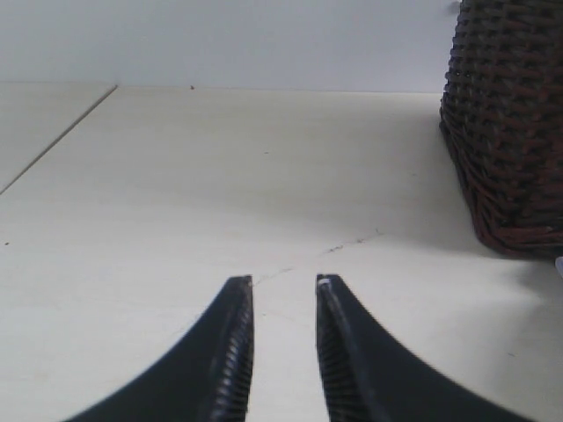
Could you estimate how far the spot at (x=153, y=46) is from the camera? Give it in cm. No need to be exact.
Approx. 66 centimetres

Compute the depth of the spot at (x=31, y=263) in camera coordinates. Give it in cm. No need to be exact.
Approx. 37 centimetres

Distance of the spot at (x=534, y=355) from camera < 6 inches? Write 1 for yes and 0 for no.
0

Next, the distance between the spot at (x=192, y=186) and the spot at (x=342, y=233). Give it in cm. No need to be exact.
Approx. 17 centimetres

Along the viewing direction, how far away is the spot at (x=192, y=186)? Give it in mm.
Approx. 458 millimetres

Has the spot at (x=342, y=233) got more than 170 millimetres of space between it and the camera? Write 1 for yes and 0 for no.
1

